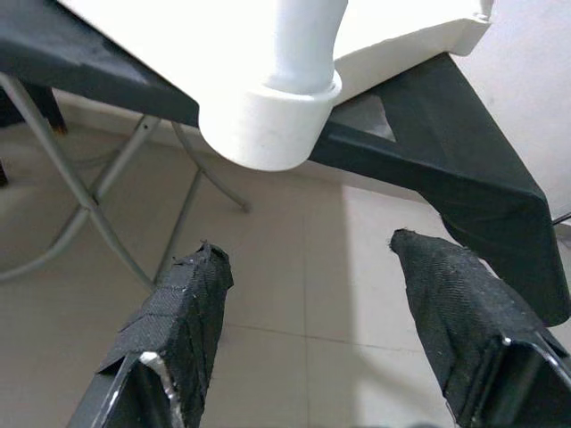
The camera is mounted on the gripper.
From where the camera stands, is point 492,249 or point 174,350 closer?
a: point 492,249
b: point 174,350
b
Can you tell me which is farther away, point 411,284 or point 272,127?
a: point 272,127
b: point 411,284
a
From where this photo was taken, how far away is point 484,167?
a: 24.7 cm
b: 13.7 cm
a
From the camera, how far is point 328,150?
a: 106.8 cm
b: 232.4 cm
c: 22.5 cm
d: 49.1 cm
c
